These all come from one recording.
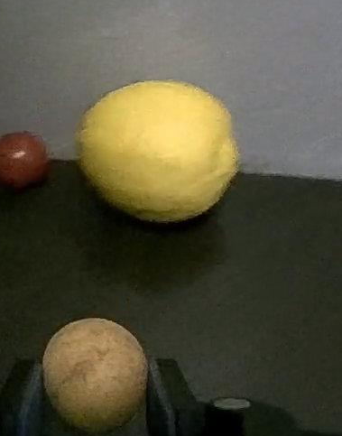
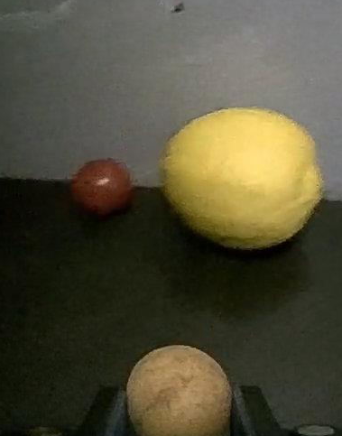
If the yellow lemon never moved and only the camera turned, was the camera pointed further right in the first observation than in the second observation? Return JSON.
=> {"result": "yes"}
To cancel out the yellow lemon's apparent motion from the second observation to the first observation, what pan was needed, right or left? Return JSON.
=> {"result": "left"}
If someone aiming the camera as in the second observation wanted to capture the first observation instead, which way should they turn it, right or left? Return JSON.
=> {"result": "right"}
